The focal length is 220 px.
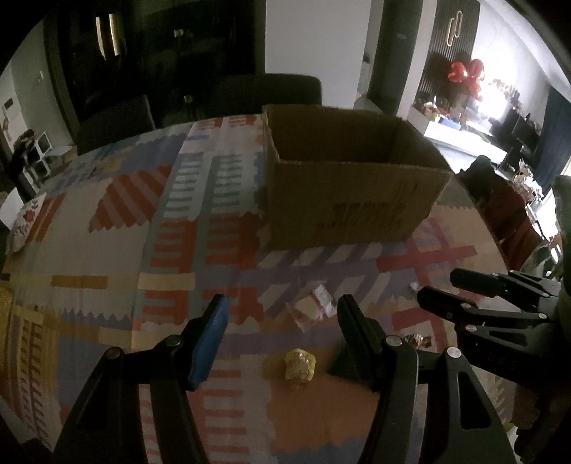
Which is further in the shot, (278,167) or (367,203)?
(367,203)

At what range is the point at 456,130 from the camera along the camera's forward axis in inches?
65.66

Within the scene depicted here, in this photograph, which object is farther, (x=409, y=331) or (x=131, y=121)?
(x=131, y=121)

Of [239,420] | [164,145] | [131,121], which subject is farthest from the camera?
[131,121]

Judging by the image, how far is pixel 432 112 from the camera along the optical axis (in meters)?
1.570

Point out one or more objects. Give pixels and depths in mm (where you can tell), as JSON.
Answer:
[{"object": "yellow wrapped sweet", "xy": [300, 364], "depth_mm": 215}, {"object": "clear packet", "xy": [311, 311]}]

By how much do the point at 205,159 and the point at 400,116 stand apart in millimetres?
2767

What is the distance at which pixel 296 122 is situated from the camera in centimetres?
28.8

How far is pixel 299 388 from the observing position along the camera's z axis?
0.698ft

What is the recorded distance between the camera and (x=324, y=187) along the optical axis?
0.703 feet

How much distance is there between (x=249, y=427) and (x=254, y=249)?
241mm

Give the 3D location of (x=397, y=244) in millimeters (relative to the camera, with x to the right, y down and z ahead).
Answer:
(189, 3, 327)

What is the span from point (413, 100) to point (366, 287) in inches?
105.40

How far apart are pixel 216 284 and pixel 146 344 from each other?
0.132 metres

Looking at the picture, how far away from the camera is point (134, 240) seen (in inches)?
12.46

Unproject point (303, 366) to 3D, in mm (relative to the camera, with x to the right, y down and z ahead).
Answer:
(22, 136, 214)

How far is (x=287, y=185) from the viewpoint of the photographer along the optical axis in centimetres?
20.8

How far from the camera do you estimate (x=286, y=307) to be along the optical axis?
269mm
